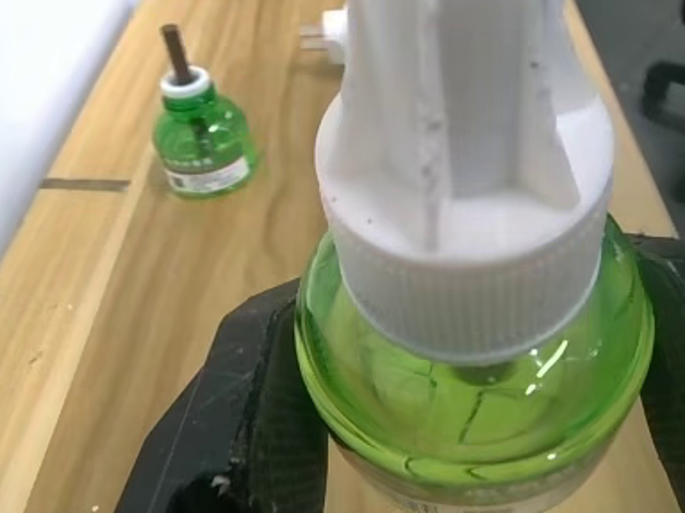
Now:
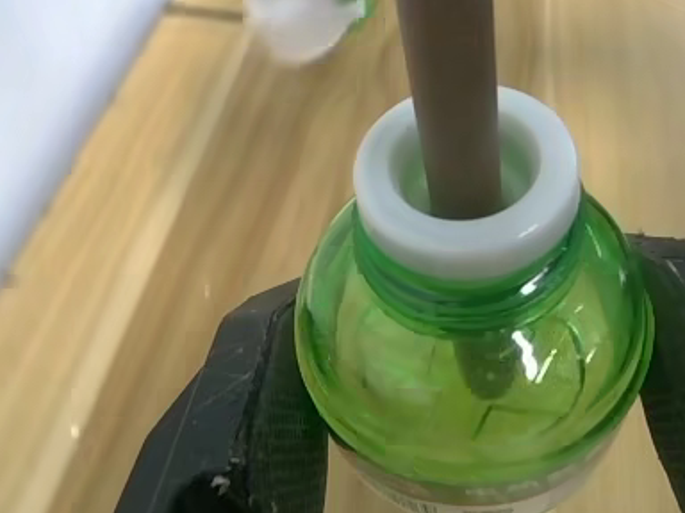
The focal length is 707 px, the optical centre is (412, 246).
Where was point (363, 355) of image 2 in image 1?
moved
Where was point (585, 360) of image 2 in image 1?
moved
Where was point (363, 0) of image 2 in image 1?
[243, 161]
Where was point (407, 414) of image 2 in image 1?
moved
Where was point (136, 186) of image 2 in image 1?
[14, 389]
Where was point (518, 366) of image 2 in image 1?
moved
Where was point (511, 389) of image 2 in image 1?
moved
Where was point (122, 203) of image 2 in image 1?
out of view
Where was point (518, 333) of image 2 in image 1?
moved
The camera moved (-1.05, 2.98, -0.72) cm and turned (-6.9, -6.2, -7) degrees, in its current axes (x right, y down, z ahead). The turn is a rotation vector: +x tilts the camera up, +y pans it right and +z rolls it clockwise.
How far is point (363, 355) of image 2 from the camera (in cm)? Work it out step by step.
In image 1: it moved, so can't triangulate
Estimated depth ≈ 7.9 cm
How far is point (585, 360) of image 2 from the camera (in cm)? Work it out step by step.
In image 1: it moved, so can't triangulate
Estimated depth ≈ 7.7 cm
